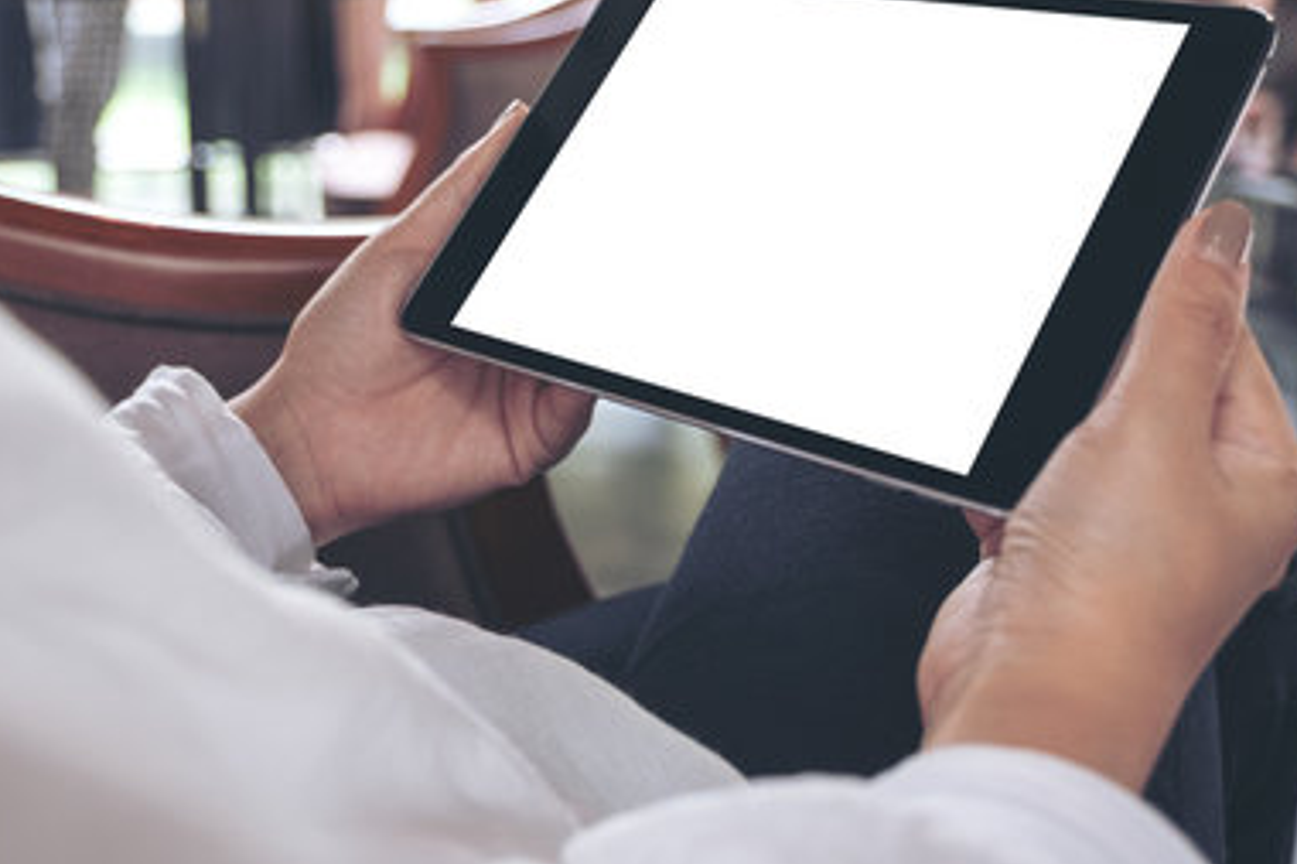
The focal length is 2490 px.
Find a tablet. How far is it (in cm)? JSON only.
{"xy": [848, 210], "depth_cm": 60.7}
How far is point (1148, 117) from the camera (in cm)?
57.1
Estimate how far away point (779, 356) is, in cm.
60.2
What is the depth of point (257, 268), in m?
0.783
